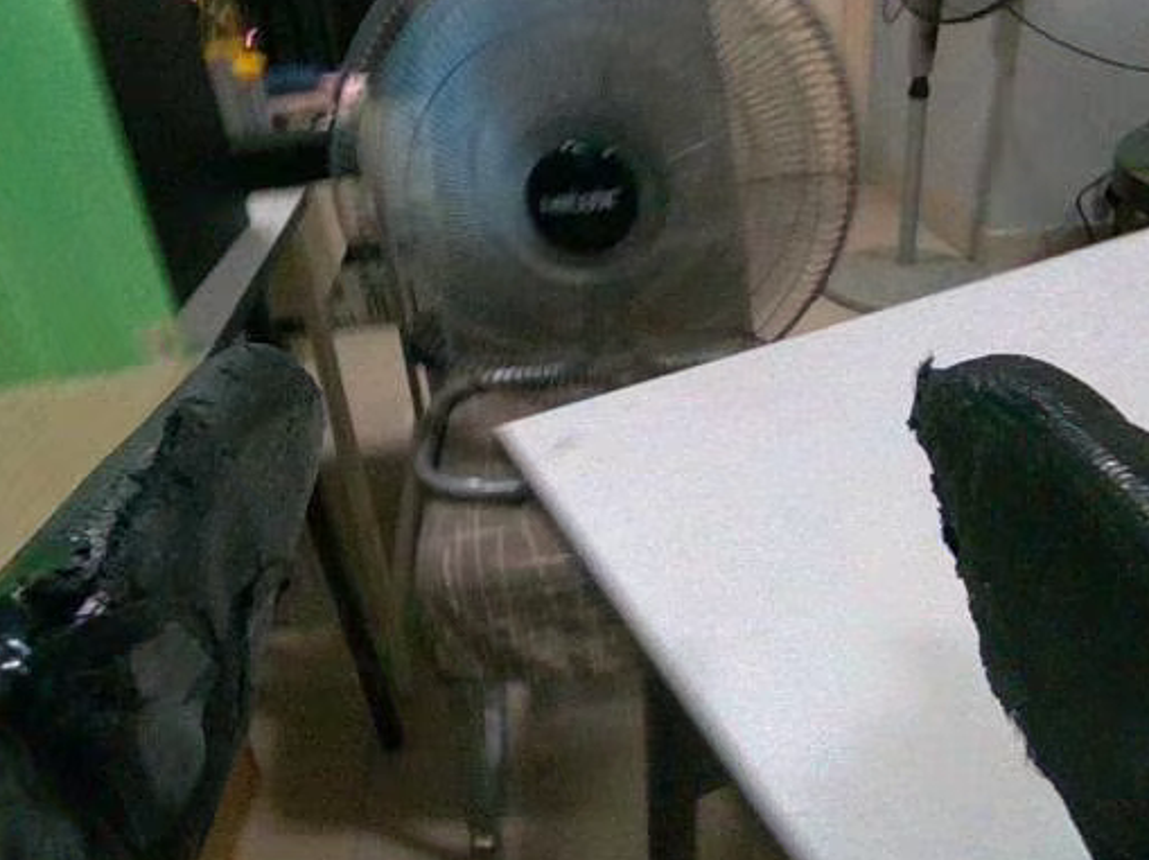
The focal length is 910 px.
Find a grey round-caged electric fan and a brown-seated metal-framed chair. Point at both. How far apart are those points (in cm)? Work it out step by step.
Grey round-caged electric fan: pixel (597, 152), depth ≈ 71.3 cm
Brown-seated metal-framed chair: pixel (513, 569), depth ≈ 75.6 cm
Difference across the image ≈ 34.5 cm
Depth difference = 75.6 - 71.3 = 4.3 cm
Distance = sqrt(difference across the image^2 + depth difference^2) = sqrt(34.5^2 + 4.3^2) = 34.8 cm
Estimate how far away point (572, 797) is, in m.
0.97
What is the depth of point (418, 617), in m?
0.78
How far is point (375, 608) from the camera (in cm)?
98.9
